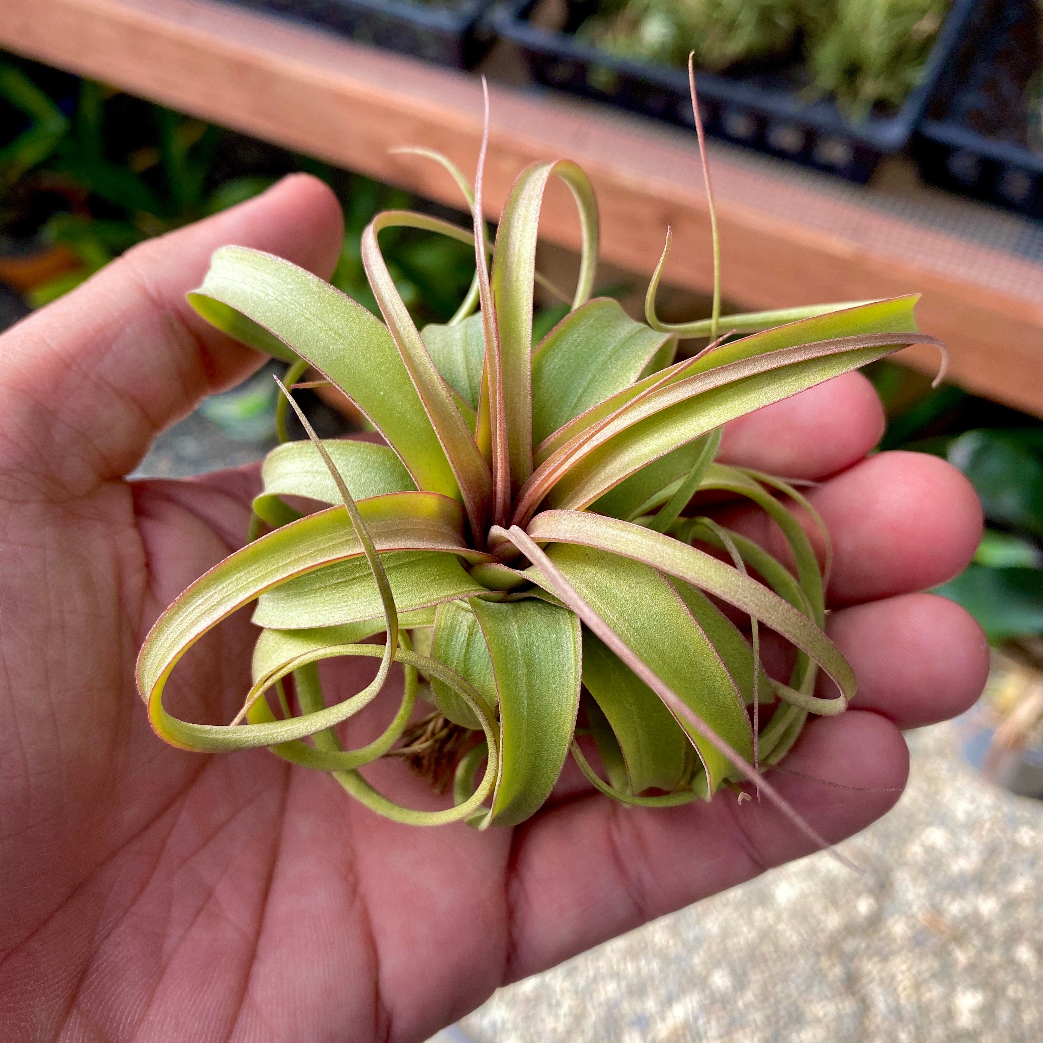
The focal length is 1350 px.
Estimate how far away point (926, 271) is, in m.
0.25
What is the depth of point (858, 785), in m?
0.21
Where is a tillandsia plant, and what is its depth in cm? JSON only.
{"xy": [519, 532], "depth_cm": 17.1}
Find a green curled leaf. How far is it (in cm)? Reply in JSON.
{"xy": [698, 577], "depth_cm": 16.7}
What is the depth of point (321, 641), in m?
0.18
